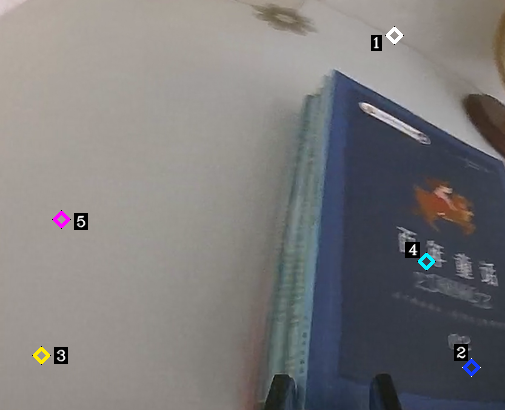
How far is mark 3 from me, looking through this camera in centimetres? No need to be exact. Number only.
14
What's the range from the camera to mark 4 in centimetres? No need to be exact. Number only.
17
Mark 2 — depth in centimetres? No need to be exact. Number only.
14
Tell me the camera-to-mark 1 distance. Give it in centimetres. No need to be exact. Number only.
48
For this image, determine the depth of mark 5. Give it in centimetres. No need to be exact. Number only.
18
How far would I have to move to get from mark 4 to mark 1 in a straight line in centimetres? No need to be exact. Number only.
43
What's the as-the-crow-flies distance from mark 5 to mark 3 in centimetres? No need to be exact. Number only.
7
